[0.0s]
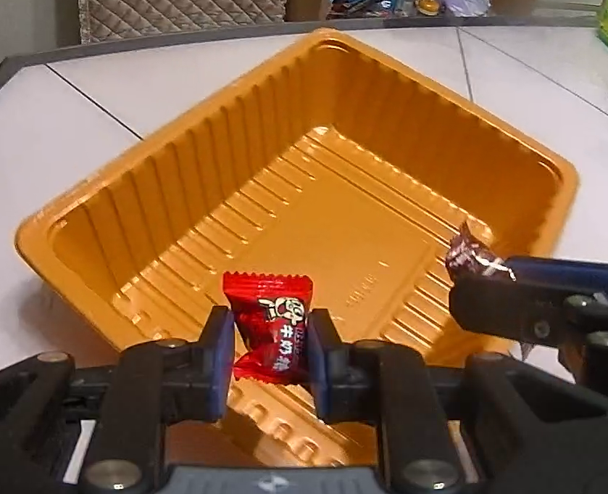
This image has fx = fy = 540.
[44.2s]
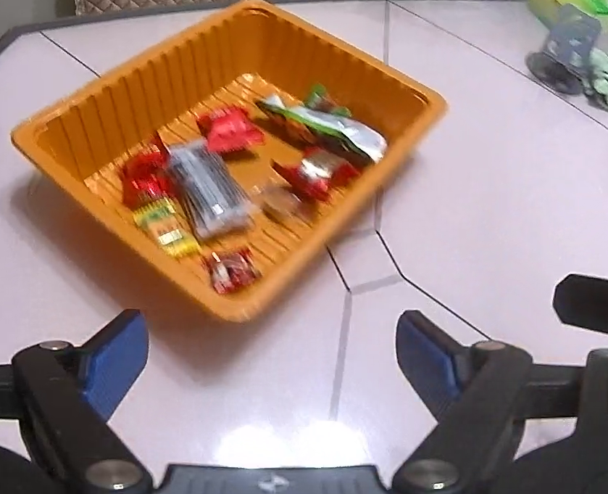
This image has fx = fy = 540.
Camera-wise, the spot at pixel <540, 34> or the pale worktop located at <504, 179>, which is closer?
It looks like the pale worktop located at <504, 179> is nearer.
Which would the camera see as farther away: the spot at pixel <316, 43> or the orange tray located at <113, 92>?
The spot at pixel <316, 43> sits farther back.
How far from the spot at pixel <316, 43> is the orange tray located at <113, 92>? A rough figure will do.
They're about 7 in apart.
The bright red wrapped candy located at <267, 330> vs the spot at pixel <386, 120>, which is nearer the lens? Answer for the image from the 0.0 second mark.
The bright red wrapped candy located at <267, 330> is nearer the lens.
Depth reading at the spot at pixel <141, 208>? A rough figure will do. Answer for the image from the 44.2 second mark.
About 15 in from the camera.
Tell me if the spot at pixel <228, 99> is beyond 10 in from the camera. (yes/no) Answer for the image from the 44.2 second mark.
yes
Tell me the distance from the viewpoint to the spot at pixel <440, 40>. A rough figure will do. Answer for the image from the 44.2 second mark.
I'd estimate 24 in.
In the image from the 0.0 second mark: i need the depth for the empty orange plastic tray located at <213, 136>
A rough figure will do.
Estimated at 12 in.
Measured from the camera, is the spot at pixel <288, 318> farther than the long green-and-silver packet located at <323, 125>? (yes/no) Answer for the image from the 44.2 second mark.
no
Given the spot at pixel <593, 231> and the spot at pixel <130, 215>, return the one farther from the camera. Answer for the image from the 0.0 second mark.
The spot at pixel <593, 231> is deeper.
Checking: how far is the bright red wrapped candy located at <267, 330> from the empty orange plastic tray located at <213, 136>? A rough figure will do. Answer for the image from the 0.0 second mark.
Estimated: 7 in.
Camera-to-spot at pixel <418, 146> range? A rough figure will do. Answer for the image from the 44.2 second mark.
I'd estimate 19 in.
